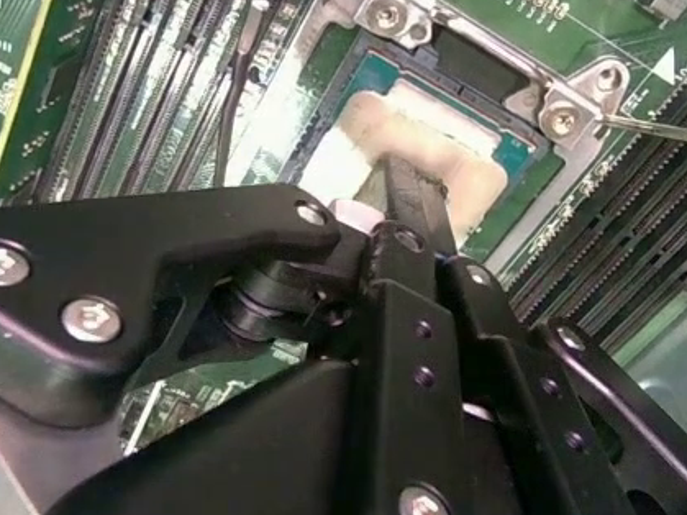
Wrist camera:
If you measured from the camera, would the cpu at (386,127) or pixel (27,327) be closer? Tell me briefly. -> Closer: pixel (27,327)
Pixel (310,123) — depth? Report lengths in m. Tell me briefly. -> Depth: 0.154m.
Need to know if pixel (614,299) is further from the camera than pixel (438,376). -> Yes
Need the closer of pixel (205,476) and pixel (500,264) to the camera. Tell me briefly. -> Pixel (205,476) is closer to the camera.
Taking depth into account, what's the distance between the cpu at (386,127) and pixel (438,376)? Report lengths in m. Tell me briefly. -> I'd say 0.075m.
